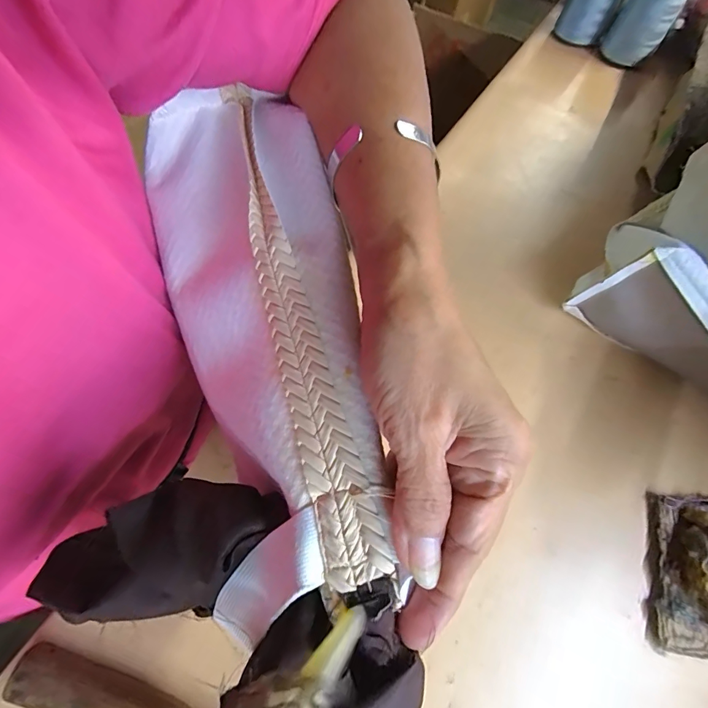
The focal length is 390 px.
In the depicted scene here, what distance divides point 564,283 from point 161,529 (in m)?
0.461

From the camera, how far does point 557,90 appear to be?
24.30 inches

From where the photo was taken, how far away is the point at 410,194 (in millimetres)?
157

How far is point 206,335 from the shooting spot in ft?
0.668

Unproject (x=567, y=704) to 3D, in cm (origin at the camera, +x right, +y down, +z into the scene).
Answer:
(15.6, 25.6, 28.3)

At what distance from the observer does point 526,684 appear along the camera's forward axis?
286mm

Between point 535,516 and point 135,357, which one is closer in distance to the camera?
point 135,357

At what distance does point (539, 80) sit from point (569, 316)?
1.522ft

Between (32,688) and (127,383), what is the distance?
226 mm

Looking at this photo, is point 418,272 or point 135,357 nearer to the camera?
point 418,272

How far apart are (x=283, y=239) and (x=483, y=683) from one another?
34.2 cm

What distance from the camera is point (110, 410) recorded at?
0.697ft

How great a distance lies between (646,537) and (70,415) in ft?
1.435

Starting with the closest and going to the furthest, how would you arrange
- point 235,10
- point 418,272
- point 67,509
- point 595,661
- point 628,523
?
point 418,272
point 235,10
point 67,509
point 595,661
point 628,523

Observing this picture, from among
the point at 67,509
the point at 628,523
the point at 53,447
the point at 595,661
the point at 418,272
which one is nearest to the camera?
the point at 418,272

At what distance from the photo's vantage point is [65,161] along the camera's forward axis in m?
0.163

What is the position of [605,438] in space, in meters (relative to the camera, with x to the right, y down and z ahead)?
(0.242, 0.081, 0.371)

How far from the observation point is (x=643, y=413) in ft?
1.240

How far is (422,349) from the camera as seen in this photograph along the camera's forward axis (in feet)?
0.423

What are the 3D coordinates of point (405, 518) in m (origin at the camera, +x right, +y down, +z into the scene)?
(0.017, 0.055, 0.130)

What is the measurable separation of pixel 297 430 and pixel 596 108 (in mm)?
737

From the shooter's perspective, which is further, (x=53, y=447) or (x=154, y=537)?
(x=53, y=447)

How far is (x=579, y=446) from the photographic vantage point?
36.6 cm
